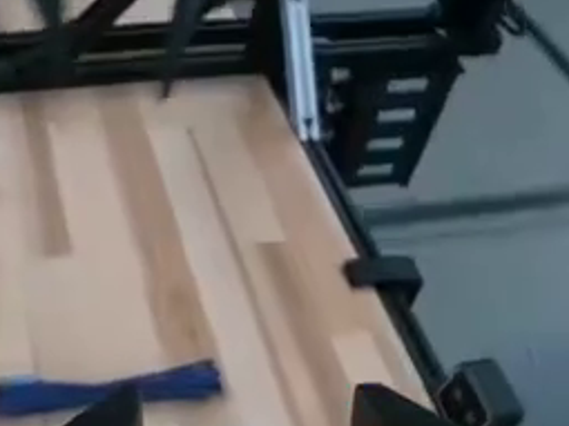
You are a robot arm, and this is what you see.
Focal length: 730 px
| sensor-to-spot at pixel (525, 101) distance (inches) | 98 |
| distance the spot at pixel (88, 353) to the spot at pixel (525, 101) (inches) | 88 |
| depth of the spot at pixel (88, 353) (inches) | 20 |
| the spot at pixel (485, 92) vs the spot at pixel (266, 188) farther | spot at pixel (485, 92) |
